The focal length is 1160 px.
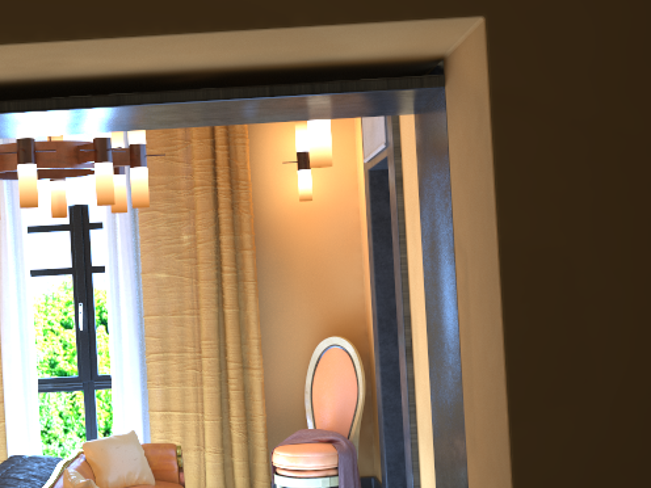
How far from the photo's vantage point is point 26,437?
7.49 meters

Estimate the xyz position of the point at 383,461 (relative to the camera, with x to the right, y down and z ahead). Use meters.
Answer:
(0.35, 1.30, 6.98)

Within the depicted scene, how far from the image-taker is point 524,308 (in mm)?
2969

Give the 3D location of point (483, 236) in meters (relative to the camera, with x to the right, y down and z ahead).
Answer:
(0.41, -0.02, 3.12)

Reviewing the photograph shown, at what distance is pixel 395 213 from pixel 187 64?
8.98ft

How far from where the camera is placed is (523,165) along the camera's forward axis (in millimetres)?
2977

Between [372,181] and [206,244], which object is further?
[206,244]

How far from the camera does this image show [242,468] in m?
7.45

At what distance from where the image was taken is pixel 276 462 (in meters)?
7.13

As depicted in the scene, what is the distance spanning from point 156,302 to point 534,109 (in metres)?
4.85

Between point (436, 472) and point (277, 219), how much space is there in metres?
3.87

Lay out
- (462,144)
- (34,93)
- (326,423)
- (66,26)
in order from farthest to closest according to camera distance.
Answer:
(326,423), (34,93), (462,144), (66,26)

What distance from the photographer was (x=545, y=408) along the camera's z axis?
2.97 metres

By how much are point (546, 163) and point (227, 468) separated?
498cm

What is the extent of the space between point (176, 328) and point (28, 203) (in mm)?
2443

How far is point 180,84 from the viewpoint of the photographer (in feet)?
12.0

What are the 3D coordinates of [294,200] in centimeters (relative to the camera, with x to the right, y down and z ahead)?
(-21, -29, 775)

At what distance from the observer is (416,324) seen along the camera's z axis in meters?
5.72

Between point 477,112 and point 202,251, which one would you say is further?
point 202,251

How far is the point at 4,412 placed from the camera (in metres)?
7.41

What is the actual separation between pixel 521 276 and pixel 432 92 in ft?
2.79

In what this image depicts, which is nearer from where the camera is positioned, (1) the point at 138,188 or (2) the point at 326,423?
(1) the point at 138,188

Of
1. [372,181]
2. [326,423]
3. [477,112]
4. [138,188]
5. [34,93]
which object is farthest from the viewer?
[326,423]
